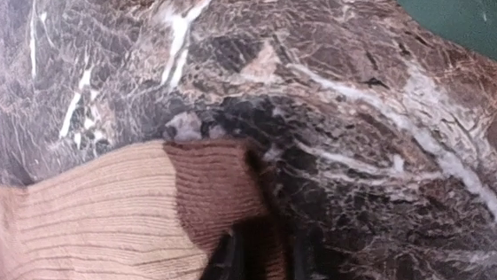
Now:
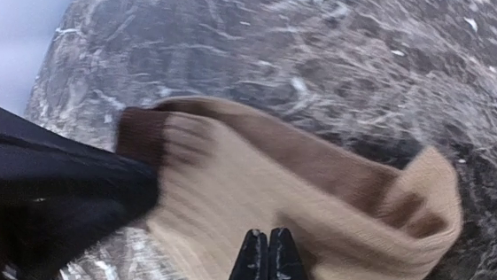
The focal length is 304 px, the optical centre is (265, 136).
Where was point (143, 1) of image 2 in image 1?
out of view
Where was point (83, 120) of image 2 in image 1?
out of view
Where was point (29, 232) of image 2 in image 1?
out of view
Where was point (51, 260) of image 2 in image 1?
moved
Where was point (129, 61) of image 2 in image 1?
out of view
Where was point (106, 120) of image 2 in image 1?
out of view
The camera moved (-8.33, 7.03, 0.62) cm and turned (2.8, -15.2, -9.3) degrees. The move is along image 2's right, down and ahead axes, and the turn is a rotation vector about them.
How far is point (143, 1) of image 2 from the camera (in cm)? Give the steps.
In image 1: out of view, so can't triangulate
Depth ≈ 25.0 cm
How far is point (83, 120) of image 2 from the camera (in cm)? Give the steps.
In image 1: out of view, so can't triangulate
Depth ≈ 25.9 cm
